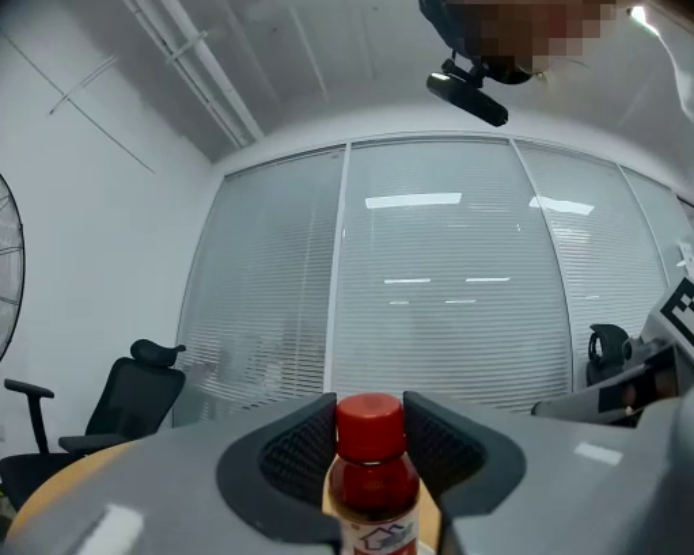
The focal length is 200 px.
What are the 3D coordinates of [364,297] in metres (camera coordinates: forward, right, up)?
(0.915, 0.079, -0.092)

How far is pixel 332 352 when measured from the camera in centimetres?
84.4

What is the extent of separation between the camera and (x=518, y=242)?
80.5cm

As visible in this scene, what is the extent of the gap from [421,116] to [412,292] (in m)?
1.372

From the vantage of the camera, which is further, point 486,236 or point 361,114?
point 361,114

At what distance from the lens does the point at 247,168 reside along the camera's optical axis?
4.965 feet

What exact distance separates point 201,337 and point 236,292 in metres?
0.367

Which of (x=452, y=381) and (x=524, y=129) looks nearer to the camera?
(x=452, y=381)

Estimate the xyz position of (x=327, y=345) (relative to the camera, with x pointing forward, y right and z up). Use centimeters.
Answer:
(85.3, -8.6, -29.1)

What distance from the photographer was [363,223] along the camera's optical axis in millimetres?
1055

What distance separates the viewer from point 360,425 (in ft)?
0.273

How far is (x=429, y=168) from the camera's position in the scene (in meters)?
1.083

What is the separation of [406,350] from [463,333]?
0.255 metres

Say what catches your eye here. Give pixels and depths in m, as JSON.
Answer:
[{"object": "small bottle", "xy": [378, 483], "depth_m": 0.073}]

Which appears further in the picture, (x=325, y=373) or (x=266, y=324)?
(x=266, y=324)

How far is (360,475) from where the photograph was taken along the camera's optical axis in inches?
3.00

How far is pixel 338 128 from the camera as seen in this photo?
1413 millimetres

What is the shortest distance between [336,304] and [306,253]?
340 mm
